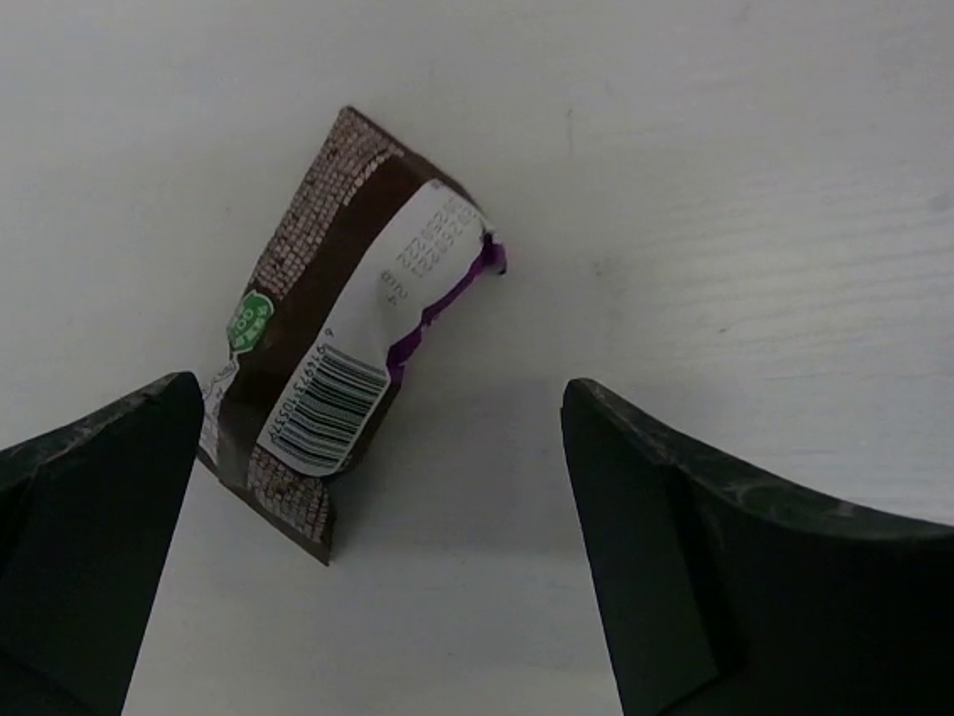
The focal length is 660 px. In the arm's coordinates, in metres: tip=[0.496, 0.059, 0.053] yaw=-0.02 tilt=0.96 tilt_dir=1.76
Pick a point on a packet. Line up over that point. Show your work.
Packet: pixel (378, 243)
Spot straight below the gripper: (389, 390)
Gap right in the picture ~ -0.002 m
Gap up in the picture ~ 0.035 m
Picture right, in the arm's axes = (cos(yaw), sin(yaw)) = (cos(-0.02), sin(-0.02)) = (1.000, -0.020)
Picture up, in the arm's axes = (-sin(yaw), cos(yaw)) = (0.020, 1.000)
Move = gap right * picture right + gap up * picture up = -0.002 * (1.000, -0.020) + 0.035 * (0.020, 1.000) = (-0.001, 0.035) m
Target = tip + move = (0.496, 0.059) + (-0.001, 0.035) = (0.495, 0.094) m
Distance to move = sqrt((-0.001)**2 + 0.035**2) = 0.035 m
Already lined up (within 0.02 m)? 0.035 >= 0.02, so no
